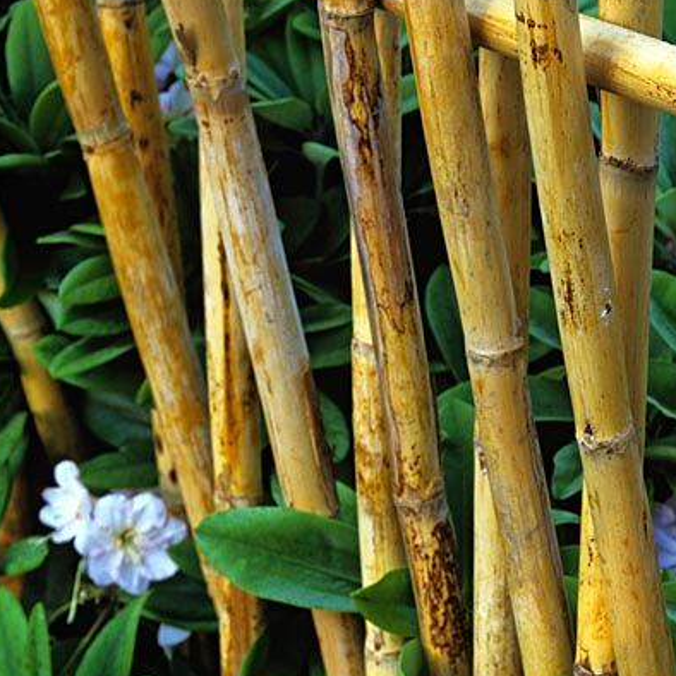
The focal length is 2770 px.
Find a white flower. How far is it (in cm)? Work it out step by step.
Position in the image: (131, 541)
Edge pixels: (110, 584), (155, 494)
Apparent size = √((155 − 110)² + (584 − 494)²) = 101 px
Physical size ≈ 6.1 cm
Distance from the camera = focal length × physical size / apparent size = 2770 × 6.1 / 101 = 167.3 cm
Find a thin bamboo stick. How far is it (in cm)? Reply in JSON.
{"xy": [596, 359], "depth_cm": 128.4}
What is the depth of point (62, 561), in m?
1.790
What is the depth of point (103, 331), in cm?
166.7
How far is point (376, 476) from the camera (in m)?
1.484
